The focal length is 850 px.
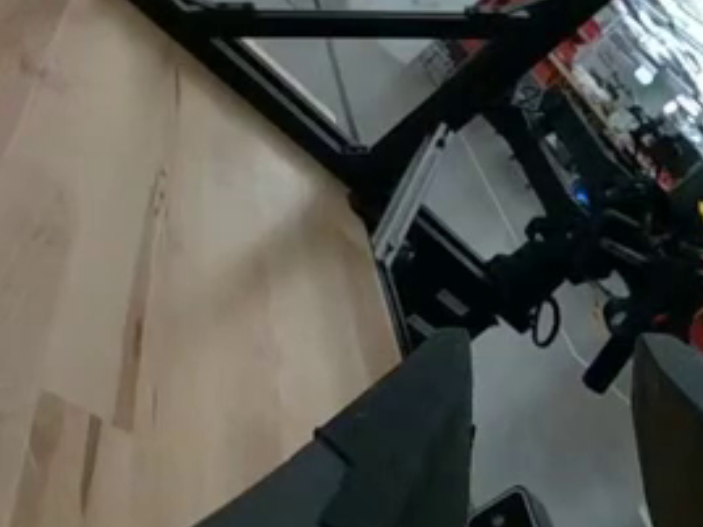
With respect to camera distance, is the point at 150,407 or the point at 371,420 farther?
the point at 150,407

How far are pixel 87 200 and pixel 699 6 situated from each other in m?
4.524

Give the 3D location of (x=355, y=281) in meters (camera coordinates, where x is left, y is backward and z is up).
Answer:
(-0.006, -0.677, -0.014)

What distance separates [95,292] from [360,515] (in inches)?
14.52

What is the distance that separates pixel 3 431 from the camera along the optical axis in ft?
1.045

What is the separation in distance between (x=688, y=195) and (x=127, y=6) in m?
0.570

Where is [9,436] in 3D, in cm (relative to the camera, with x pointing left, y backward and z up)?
(11.8, -31.9, -6.0)

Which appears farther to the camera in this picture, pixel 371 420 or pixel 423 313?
pixel 423 313

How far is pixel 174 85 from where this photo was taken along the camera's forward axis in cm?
65.6

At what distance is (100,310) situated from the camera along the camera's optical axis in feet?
1.336

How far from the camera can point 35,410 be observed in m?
0.336

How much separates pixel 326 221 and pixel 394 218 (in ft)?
0.306

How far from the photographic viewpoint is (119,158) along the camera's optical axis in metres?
0.515

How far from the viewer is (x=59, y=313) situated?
1.258 feet

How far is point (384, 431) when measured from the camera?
77mm

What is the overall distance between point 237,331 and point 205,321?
0.94 inches

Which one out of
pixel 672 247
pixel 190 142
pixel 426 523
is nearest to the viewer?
pixel 426 523

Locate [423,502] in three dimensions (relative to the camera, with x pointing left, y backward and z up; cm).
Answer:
(-0.6, -7.0, -1.9)

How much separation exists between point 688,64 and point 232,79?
4.169m

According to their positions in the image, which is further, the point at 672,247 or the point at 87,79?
the point at 672,247

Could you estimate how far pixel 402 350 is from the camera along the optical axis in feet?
2.162

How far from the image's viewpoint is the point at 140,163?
53.0cm

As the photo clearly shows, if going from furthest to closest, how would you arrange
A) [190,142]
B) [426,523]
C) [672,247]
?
[672,247] > [190,142] > [426,523]
